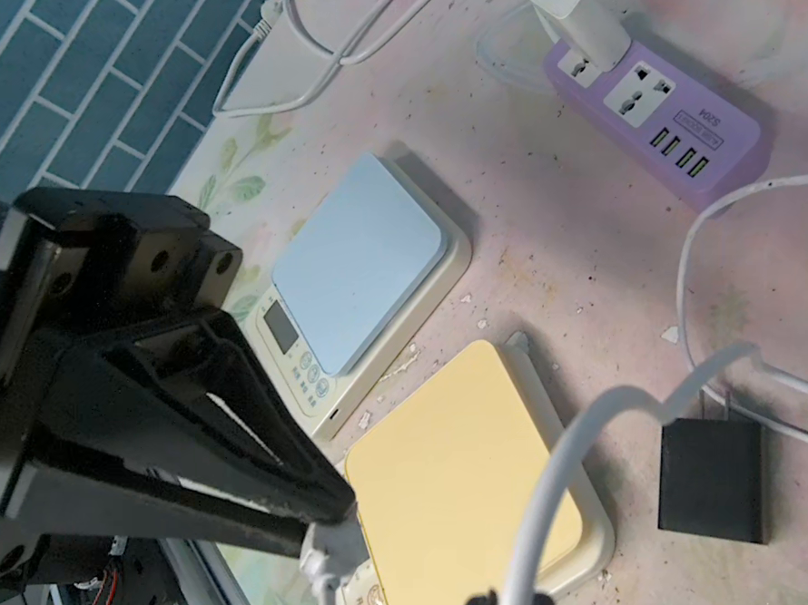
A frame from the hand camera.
To grasp the purple power strip located at (694, 141), what opening width is needed? I need it in inches. Answer in a sentence.
The purple power strip located at (694, 141) has a width of 2.2 inches.
Teleop here, how wide is the black square charger block located at (713, 450) so I can set the jaws? I need it in inches. Answer in a sentence.
The width across the black square charger block located at (713, 450) works out to 1.8 inches.
Find which of the purple power strip located at (694, 141) and the black square charger block located at (713, 450) lies farther from the camera. Answer in a sentence.
Of the purple power strip located at (694, 141) and the black square charger block located at (713, 450), the more distant from the viewpoint is the purple power strip.
